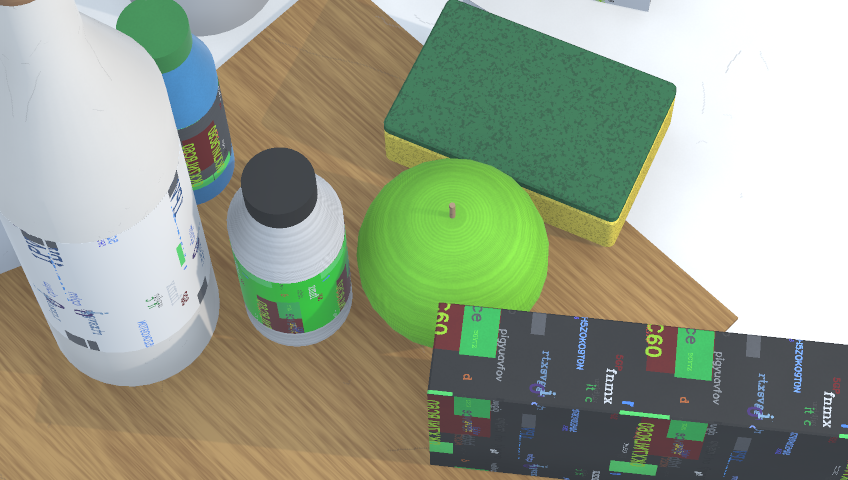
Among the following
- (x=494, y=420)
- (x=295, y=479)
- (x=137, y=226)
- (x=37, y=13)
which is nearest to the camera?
(x=37, y=13)

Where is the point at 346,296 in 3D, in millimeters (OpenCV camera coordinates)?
(-34, 25, 939)

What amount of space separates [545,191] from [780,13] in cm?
16.4

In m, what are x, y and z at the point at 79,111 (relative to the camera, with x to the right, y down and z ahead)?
(-0.121, -0.045, 0.752)

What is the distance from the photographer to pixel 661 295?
959mm

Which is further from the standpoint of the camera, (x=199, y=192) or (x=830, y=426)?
(x=199, y=192)

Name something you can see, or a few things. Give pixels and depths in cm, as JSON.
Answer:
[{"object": "sponge", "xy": [533, 117], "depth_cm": 96.0}]

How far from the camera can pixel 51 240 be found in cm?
80.9

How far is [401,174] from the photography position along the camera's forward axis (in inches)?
36.27

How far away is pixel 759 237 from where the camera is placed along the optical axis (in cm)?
97.2

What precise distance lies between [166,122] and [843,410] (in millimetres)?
286

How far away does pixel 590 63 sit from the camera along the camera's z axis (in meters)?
0.971

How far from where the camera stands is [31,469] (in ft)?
3.048

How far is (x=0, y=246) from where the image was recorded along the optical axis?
0.947 m

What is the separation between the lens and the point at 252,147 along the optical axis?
0.994m

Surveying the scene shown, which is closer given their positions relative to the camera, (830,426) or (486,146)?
(830,426)

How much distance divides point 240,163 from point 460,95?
108mm

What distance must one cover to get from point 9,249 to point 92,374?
6.8 cm
